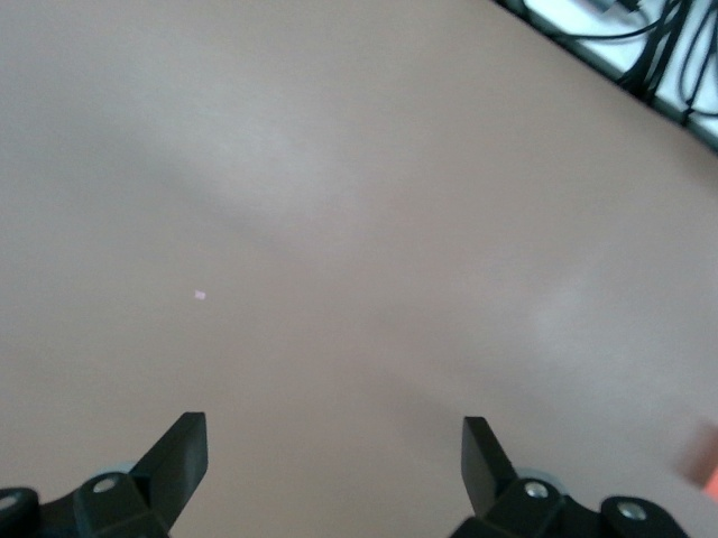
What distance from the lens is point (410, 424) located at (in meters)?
0.445

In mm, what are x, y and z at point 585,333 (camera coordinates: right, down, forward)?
(222, 59, 430)

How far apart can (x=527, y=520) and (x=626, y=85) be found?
1.478ft

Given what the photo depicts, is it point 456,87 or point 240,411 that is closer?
point 456,87

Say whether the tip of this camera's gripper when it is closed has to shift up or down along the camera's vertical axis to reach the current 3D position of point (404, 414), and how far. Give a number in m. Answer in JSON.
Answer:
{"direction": "down", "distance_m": 0.081}

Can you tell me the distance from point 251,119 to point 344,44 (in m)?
0.117

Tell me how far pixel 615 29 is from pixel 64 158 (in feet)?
1.826

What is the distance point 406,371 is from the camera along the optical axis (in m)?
0.441

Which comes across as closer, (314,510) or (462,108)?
(462,108)

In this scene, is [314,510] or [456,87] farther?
[314,510]

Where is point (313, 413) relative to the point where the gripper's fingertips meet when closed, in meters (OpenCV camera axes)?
(-0.040, 0.081, 0.284)

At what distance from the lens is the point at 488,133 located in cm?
42.0

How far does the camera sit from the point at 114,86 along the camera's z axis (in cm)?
43.3

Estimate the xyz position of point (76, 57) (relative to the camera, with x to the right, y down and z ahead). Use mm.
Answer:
(-287, -217, 432)

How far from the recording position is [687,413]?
43.2 centimetres

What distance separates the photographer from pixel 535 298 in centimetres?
43.0

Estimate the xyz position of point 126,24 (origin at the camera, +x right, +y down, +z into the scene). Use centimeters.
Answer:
(-23.5, -24.8, 42.8)

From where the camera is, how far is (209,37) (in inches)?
16.75

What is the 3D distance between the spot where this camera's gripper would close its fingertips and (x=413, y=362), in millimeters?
284

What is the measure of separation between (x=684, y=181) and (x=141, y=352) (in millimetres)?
569

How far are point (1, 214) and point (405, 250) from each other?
1.375 feet

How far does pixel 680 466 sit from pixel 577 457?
0.103 m

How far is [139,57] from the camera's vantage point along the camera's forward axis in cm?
43.0

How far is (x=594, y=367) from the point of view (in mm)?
433

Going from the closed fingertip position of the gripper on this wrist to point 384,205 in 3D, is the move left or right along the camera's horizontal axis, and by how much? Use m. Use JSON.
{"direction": "right", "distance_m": 0.032}
